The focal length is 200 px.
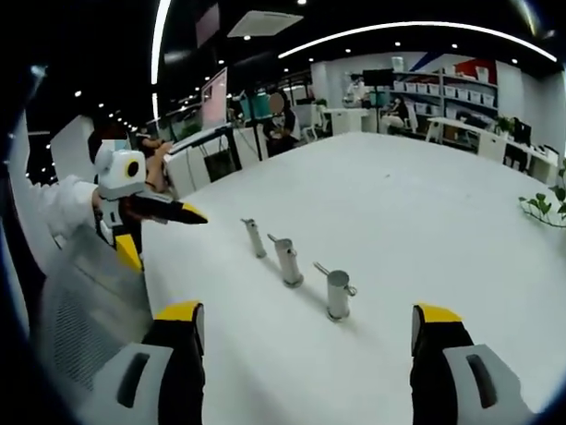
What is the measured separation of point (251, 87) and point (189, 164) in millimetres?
1066

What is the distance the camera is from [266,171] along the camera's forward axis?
64.6 centimetres

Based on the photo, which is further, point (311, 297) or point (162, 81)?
point (162, 81)

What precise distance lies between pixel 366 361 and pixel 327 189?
0.368 metres

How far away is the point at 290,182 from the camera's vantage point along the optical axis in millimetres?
522

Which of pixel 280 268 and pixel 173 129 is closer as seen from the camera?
pixel 280 268

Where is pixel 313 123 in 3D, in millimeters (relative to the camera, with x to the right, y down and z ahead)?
(478, -1470, 2972)

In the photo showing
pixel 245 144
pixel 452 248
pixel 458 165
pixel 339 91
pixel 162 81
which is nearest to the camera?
pixel 452 248

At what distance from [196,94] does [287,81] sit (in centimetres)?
273.5

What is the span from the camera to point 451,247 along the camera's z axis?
21.7 cm

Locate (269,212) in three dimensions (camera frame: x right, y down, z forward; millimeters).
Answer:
(-28, 1, 404)

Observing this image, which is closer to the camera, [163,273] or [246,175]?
[163,273]

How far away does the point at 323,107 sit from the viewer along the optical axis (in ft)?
11.310

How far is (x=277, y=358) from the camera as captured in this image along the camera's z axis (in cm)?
15.6

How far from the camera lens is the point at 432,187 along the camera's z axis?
14.79 inches

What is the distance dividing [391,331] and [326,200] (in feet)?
0.970

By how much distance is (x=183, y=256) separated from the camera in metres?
0.332

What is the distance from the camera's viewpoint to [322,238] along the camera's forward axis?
11.94 inches

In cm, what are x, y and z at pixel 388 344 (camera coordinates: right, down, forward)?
(10.2, 13.0, 14.1)

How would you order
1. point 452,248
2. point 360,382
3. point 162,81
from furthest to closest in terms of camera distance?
point 162,81 → point 452,248 → point 360,382

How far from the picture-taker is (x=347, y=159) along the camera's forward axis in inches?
24.19

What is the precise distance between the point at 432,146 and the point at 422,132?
4328 millimetres

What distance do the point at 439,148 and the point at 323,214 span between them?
0.759 m
